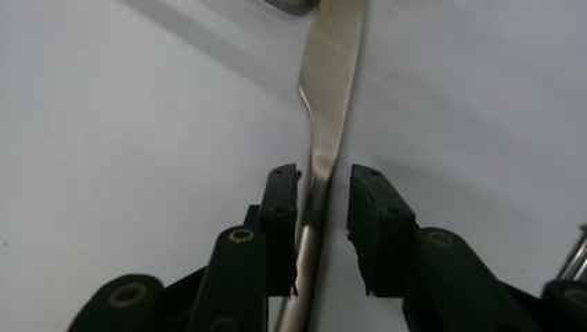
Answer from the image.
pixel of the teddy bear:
teddy bear not visible
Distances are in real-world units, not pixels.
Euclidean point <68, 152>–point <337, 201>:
114 millimetres
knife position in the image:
<332, 89>
